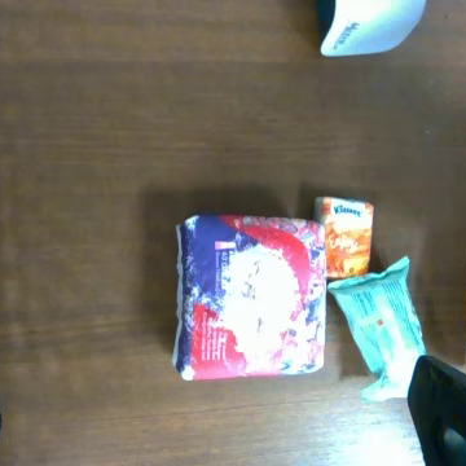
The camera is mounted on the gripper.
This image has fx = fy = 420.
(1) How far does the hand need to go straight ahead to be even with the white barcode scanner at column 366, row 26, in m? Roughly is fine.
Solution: Roughly 0.37 metres.
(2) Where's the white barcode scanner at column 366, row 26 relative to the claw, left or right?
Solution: I'd say right.
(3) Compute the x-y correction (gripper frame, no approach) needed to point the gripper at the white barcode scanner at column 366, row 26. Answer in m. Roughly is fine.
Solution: Shift 0.15 metres to the right and 0.07 metres up.
